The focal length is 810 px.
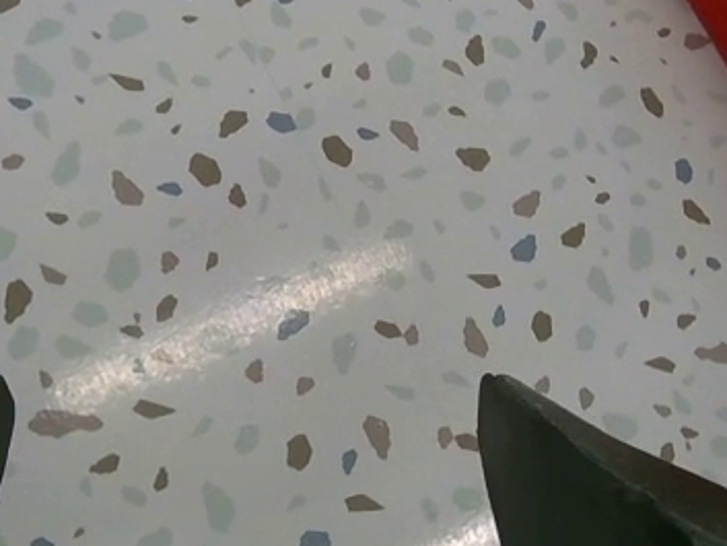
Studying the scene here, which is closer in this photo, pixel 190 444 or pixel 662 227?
pixel 190 444

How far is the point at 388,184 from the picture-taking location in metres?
0.425

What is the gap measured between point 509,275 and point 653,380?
94 millimetres

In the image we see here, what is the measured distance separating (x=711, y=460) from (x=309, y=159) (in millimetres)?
260

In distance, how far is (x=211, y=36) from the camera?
0.418 metres

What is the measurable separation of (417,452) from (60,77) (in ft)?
0.833

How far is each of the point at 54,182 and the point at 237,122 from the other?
97mm

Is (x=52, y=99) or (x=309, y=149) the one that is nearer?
(x=52, y=99)

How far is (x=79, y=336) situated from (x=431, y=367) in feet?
0.556

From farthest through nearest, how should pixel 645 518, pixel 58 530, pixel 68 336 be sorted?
pixel 68 336
pixel 58 530
pixel 645 518

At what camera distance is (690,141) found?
494mm

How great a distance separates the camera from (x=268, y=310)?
1.263 ft

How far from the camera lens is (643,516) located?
86 mm

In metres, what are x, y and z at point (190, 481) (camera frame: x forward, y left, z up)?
(0.352, 0.077, -0.092)

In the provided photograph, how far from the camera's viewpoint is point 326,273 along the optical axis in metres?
0.399

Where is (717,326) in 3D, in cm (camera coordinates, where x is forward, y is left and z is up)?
(46.0, -19.3, -2.9)

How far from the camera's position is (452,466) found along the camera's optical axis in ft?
1.282

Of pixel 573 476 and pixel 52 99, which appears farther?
pixel 52 99

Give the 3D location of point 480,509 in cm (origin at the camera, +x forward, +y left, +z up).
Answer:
(38.8, -5.4, -11.2)

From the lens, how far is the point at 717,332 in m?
0.459

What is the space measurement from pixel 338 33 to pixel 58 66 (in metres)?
0.152

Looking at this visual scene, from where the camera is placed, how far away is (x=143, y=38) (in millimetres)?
406

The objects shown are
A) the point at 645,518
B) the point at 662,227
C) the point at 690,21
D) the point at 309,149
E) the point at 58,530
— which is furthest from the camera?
the point at 690,21
